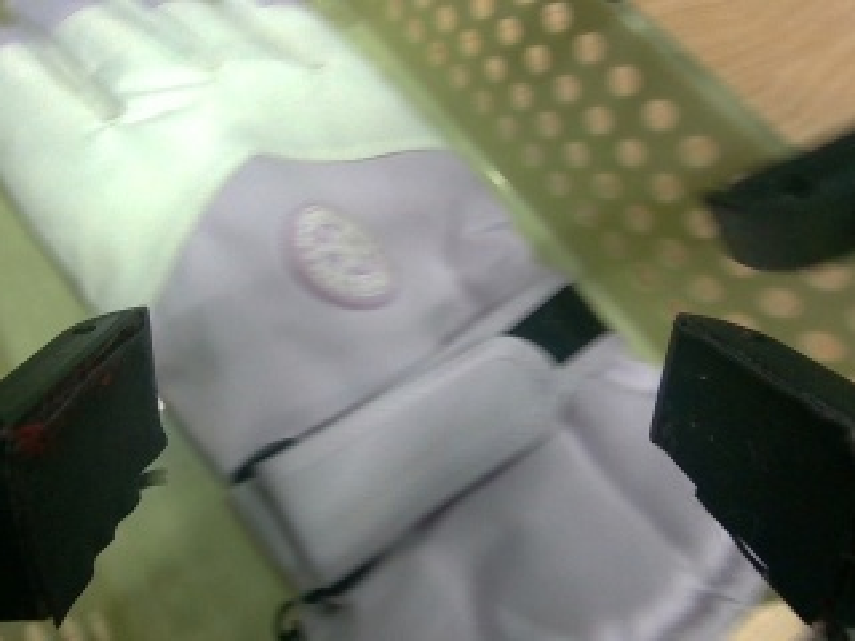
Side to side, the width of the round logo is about 3.0 centimetres.
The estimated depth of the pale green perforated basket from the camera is 18.5 centimetres.
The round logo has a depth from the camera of 13.5 centimetres.
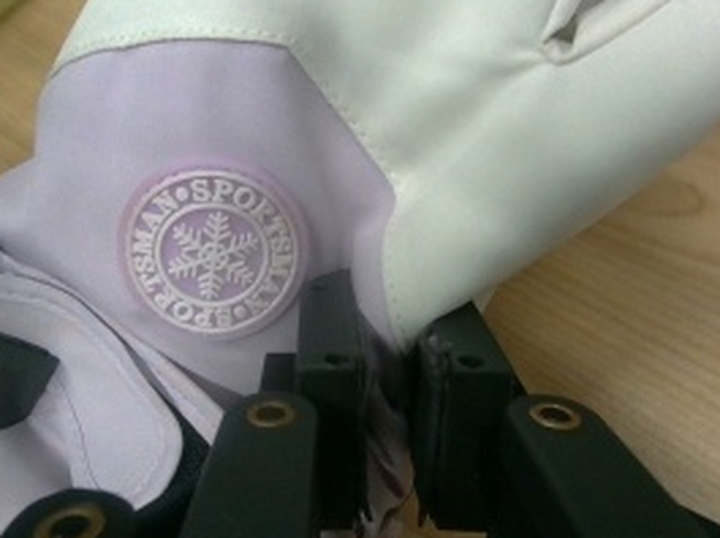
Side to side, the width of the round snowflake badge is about 2.6 centimetres.
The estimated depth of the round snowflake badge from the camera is 8.6 centimetres.
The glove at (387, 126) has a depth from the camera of 8.6 centimetres.
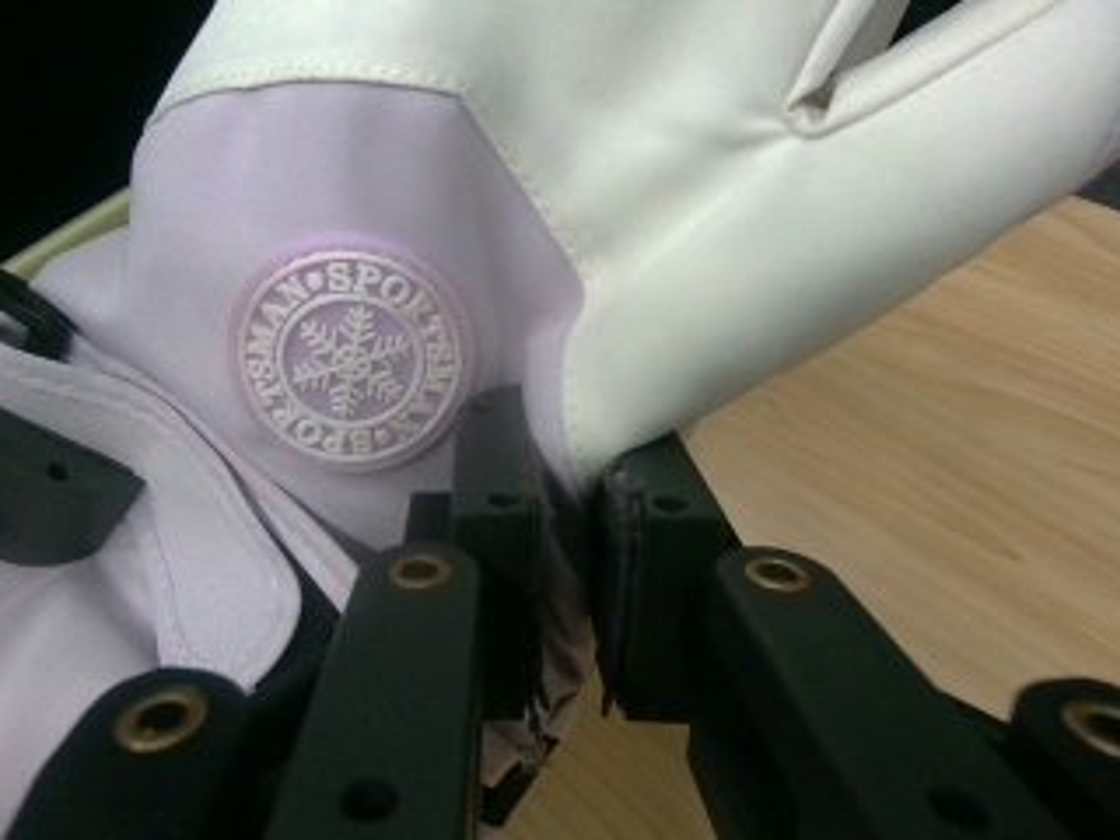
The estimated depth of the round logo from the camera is 8.7 centimetres.
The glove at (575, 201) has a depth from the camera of 8.6 centimetres.
